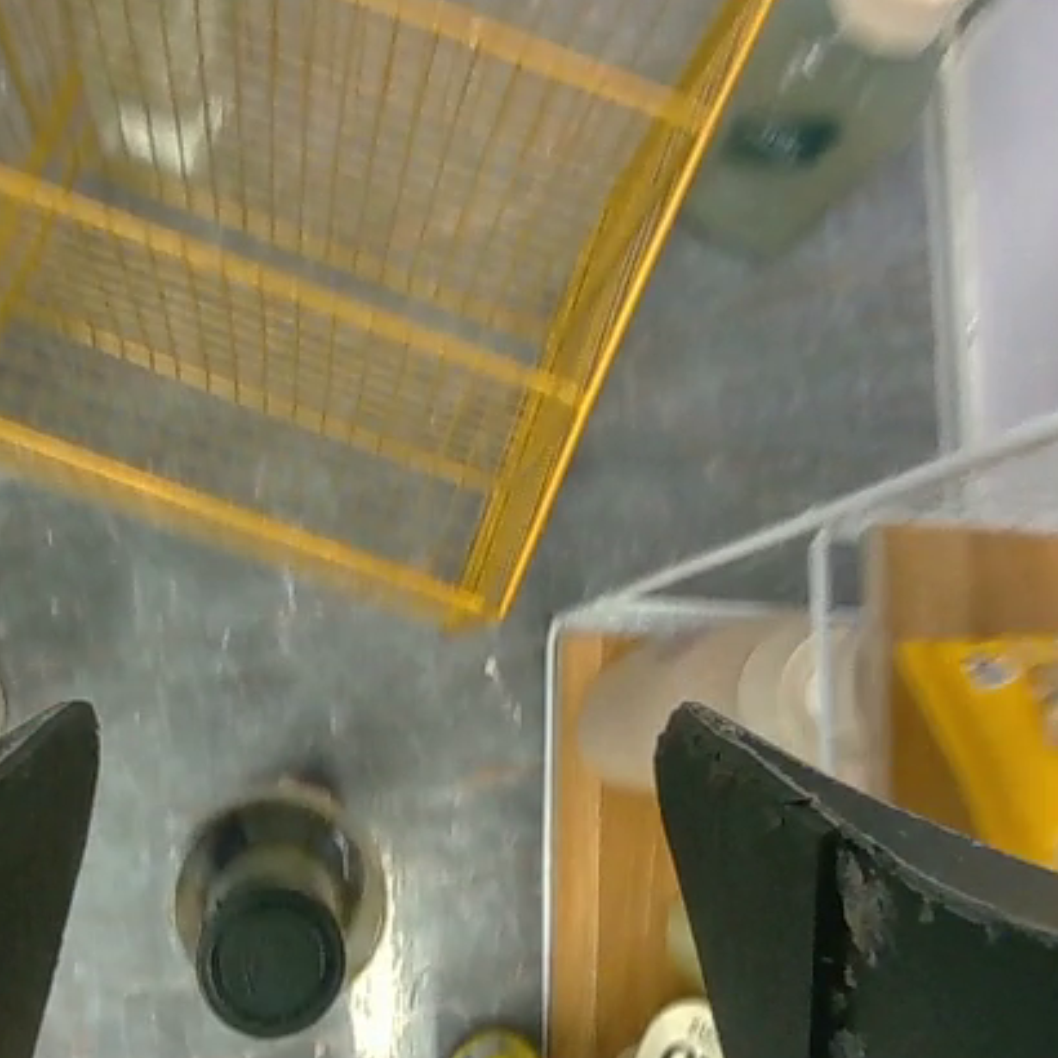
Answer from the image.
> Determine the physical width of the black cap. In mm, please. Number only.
30
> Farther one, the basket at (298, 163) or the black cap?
basket
